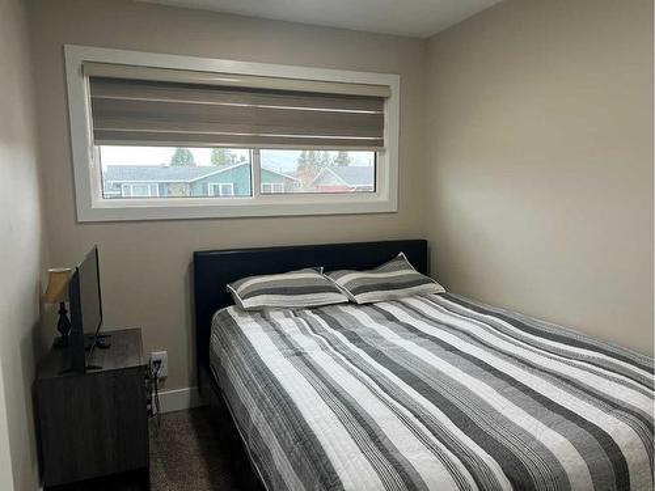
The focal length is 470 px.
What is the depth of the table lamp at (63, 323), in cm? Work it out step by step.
Edges: (58, 268), (57, 346)
True size ≈ 36.8 cm
Apparent size = sqrt((58 - 57)^2 + (346 - 268)^2) = 78 px
Distance = focal length * true size / apparent size = 470 * 36.8 / 78 = 221.7 cm
